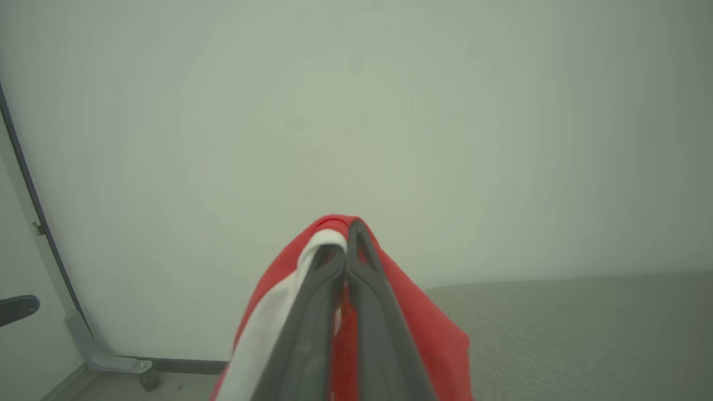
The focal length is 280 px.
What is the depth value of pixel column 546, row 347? Around 35.7 cm.
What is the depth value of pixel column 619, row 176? Around 48.8 cm.
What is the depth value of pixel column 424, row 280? Around 61.6 cm.
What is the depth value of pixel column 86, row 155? Around 61.0 cm.
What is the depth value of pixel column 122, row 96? Around 55.5 cm.
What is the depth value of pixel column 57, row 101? Around 57.2 cm.
